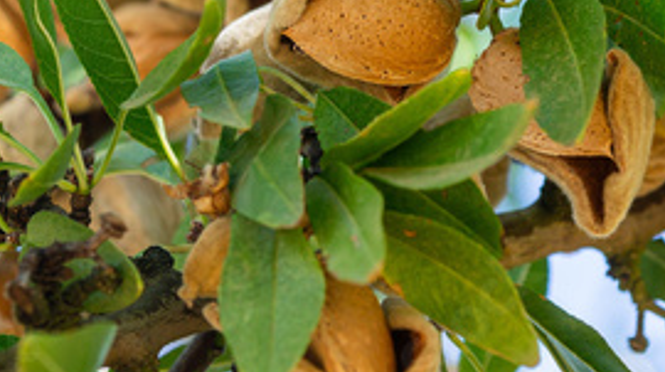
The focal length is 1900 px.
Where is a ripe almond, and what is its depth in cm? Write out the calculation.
Position in the image: (380, 28)
Opposite edges: (289, 28), (454, 30)
Size in the image = √((454 - 289)² + (30 - 28)²) = 165 px
Physical size ≈ 3.0 cm
Depth = focal length · physical size / size in the image = 1900 · 3.0 / 165 = 34.5 cm
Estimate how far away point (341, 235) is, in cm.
30.4
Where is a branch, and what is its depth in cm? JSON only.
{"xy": [634, 230], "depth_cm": 41.1}
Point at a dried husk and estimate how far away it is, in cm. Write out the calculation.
Position in the image: (599, 144)
Opposite edges: (488, 48), (639, 188)
Size in the image = √((639 - 488)² + (188 - 48)²) = 206 px
Physical size ≈ 3.7 cm
Depth = focal length · physical size / size in the image = 1900 · 3.7 / 206 = 34.1 cm
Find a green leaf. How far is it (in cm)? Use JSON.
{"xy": [82, 11], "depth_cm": 34.9}
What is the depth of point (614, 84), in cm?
34.0
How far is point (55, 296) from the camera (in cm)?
32.1
